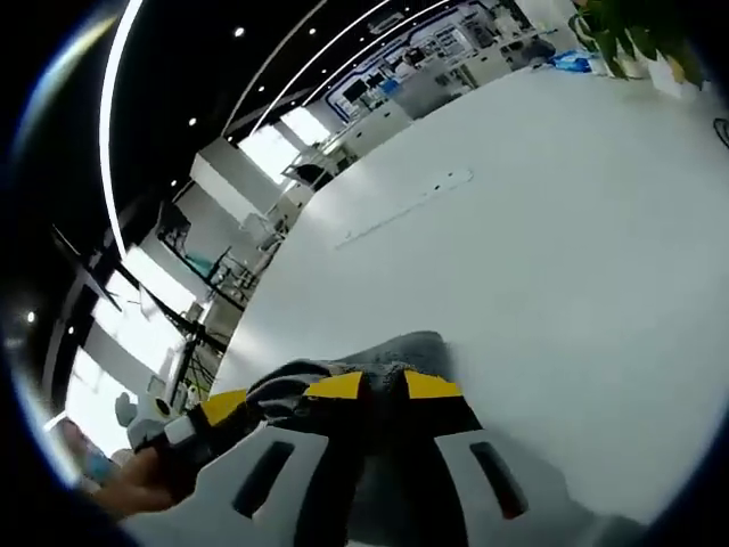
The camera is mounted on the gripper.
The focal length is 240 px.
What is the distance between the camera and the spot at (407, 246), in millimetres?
Approximately 322 millimetres.
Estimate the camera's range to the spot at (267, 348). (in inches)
Its depth is about 16.6 inches.
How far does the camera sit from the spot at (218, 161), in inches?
It's about 137.5 inches away.
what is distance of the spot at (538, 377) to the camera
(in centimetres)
That's 12.2 centimetres.
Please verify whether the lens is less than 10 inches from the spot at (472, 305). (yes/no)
yes
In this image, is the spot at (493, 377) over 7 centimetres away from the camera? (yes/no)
yes
